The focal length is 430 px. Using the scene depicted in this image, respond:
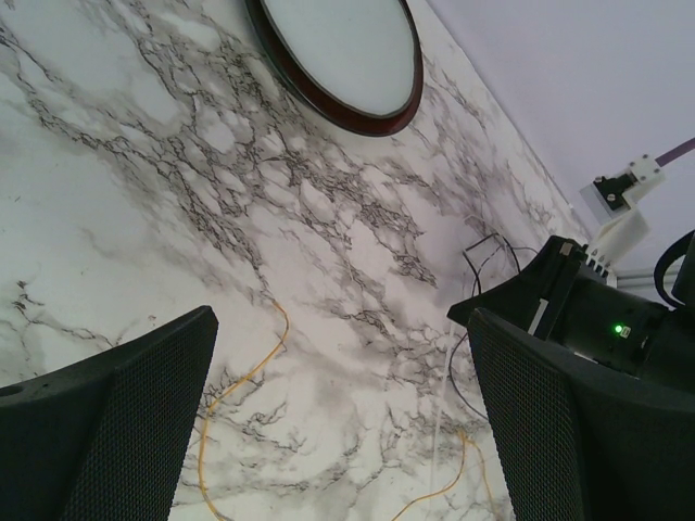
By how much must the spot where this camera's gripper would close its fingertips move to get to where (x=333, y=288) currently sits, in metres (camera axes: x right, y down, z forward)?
(-0.004, 0.003, 0.187)

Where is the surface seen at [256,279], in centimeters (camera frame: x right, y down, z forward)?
(-6.2, 1.2, 29.0)

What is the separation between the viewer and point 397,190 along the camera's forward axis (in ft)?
1.35

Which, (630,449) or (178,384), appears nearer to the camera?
(630,449)

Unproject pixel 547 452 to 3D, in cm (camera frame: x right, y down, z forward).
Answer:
(4.4, 4.2, 9.2)

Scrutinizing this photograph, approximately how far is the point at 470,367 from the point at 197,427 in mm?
300

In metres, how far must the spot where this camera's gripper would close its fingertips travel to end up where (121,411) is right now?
0.07

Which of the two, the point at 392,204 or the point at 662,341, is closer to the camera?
the point at 662,341

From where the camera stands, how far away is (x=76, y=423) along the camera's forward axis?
0.241 ft

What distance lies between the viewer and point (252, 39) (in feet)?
1.04

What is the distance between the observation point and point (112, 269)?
22.9 centimetres

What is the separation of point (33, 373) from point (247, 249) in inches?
5.33

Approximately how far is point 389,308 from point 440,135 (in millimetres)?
221

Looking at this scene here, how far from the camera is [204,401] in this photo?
9.96 inches

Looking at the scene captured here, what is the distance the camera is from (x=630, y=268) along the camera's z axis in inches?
35.45

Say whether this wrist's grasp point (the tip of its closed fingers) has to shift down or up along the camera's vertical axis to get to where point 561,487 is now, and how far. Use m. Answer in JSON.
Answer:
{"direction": "down", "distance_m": 0.028}

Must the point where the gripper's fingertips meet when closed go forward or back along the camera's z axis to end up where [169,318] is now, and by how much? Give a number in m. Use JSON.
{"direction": "forward", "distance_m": 0.097}

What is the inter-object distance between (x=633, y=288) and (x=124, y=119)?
1.00m

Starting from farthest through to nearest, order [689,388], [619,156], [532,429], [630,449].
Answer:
[619,156]
[689,388]
[532,429]
[630,449]

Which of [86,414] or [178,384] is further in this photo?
[178,384]

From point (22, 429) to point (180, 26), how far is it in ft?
0.94

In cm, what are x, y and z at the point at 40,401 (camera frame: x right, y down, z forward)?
(-5.0, 2.3, 6.9)

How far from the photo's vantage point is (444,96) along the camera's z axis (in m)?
0.50

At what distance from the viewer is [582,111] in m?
0.62

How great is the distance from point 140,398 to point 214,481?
185 millimetres

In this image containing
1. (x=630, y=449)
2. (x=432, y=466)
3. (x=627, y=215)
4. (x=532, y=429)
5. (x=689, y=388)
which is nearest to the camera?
(x=630, y=449)

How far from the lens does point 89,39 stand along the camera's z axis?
0.24m
